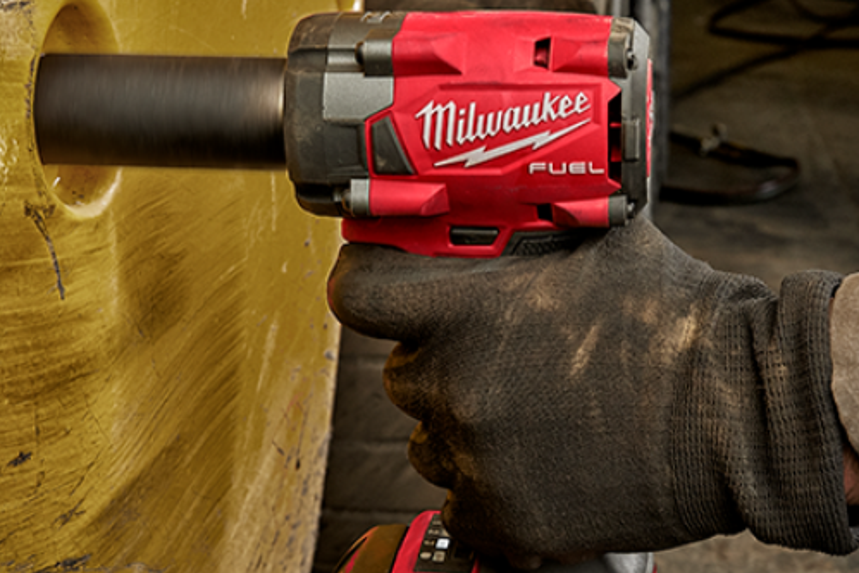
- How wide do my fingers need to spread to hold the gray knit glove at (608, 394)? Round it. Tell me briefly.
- Around 10 cm, I'd say.
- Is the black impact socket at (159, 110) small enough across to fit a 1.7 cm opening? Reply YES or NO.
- NO
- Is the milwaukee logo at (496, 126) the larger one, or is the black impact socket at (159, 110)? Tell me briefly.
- The black impact socket is physically larger.
